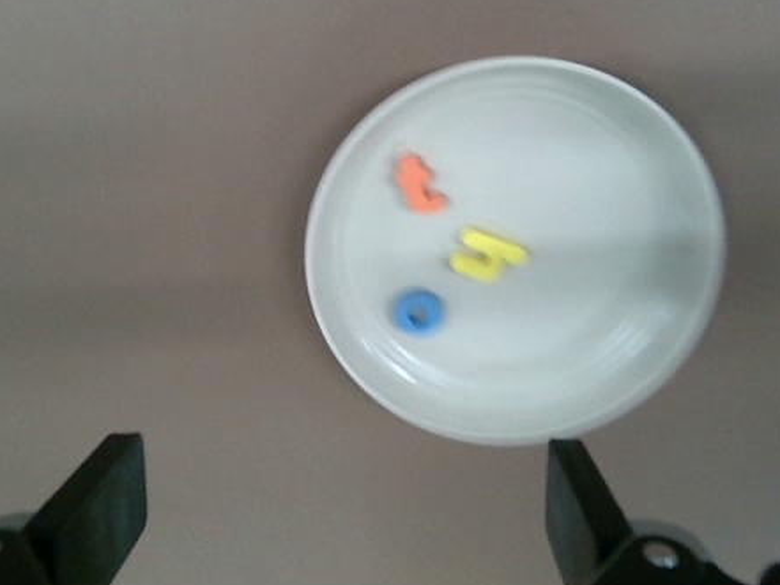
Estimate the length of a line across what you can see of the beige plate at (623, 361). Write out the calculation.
True size ≈ 20.1 cm
Opposite edges: (305, 250), (726, 250)
Apparent size = 726 − 305 = 421 px
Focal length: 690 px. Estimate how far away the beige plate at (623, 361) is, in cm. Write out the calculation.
Depth = focal length × true size / apparent size = 690 × 20.1 / 421 = 32.9 cm
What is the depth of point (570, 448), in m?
0.14
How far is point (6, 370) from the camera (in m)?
0.38
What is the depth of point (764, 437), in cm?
38.1
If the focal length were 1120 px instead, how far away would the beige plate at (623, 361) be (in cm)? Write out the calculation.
Depth = focal length × true size / apparent size = 1120 × 20.1 / 421 = 53.5 cm
